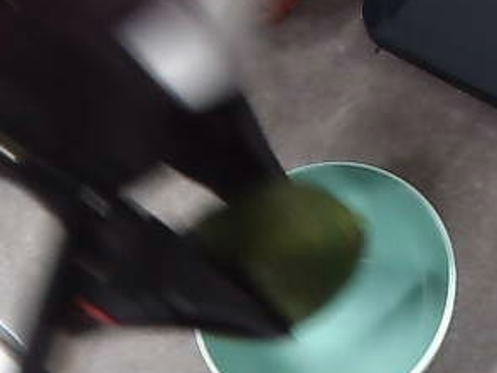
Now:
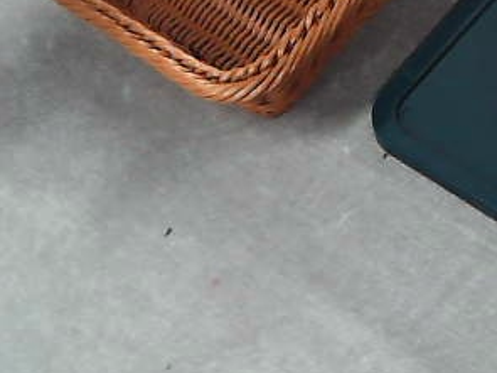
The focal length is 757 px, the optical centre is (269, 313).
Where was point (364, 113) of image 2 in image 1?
[356, 14]
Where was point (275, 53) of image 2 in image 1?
out of view
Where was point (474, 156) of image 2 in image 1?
[458, 42]
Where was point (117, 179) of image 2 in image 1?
hidden
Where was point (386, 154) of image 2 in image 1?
[376, 49]
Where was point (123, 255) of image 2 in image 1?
hidden
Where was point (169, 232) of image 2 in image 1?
hidden
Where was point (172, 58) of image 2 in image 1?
out of view
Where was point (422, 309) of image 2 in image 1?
hidden
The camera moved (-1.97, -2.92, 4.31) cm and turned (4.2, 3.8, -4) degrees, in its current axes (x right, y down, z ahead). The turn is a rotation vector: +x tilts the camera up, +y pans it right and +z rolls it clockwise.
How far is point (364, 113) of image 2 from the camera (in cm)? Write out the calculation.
Match in image 1: (356, 14)
Lens distortion: small
Corrected for the turn = (356, 14) rotated by (-4.2, -3.8, 4) degrees = (322, 83)
Parallax in x = 322 − 364 = -42 px
Pixels from centre = 322 − 269 = 53 px
Depth = (focal length × move right − pixels from centre × move ahead) / parallax = (757 × (-1.97) − 53 × 4.31) / (-42) = (-1491.29 − 228.43) / (-42) = -1719.72 / (-42) = 40.9 cm
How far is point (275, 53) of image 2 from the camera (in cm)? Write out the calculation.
Match in image 1: out of view, so can't triangulate
Depth ≈ 35.9 cm
